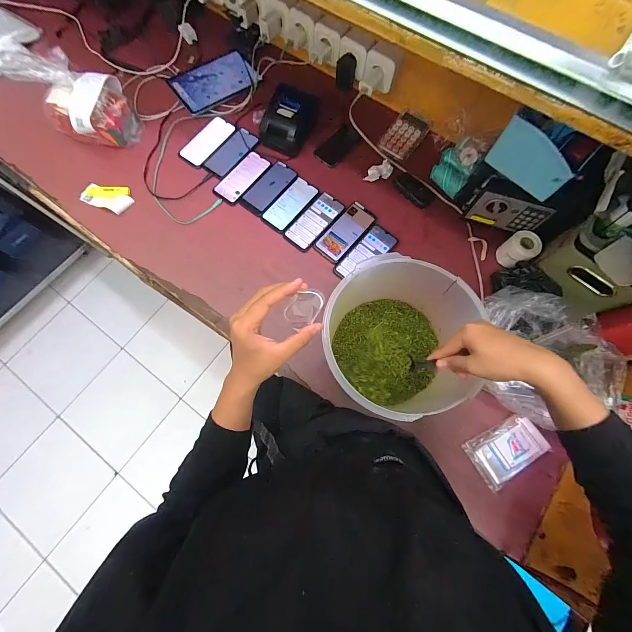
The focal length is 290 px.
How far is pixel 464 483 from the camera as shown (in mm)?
591

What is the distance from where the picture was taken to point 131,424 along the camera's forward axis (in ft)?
4.711

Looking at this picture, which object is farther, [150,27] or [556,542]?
[150,27]

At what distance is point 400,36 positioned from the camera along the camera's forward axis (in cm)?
34.6

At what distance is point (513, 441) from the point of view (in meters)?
0.598

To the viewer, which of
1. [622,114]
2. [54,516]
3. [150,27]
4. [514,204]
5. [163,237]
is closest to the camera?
[622,114]

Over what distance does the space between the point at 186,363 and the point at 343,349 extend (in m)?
1.171

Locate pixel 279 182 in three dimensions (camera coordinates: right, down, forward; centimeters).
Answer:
(-9.8, -35.9, 79.0)

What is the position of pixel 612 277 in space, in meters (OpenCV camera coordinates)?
(0.542, -0.070, 0.537)

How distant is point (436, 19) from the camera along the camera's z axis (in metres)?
0.332

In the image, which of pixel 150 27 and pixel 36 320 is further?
pixel 36 320

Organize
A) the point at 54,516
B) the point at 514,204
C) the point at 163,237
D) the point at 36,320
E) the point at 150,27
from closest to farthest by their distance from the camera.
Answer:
the point at 514,204 < the point at 163,237 < the point at 150,27 < the point at 54,516 < the point at 36,320

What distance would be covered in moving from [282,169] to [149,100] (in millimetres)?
488

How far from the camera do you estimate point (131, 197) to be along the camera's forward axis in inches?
30.31

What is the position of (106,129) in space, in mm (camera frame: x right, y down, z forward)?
(-545, -487, 764)

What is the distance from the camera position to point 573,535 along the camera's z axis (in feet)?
1.684

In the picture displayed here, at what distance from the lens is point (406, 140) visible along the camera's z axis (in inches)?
31.51

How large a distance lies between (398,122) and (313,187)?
0.311 meters

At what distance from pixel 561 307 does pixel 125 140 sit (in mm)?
1119

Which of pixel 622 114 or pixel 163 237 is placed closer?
pixel 622 114

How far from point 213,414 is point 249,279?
0.428 meters

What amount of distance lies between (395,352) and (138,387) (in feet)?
4.864

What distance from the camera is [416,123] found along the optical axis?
0.823m
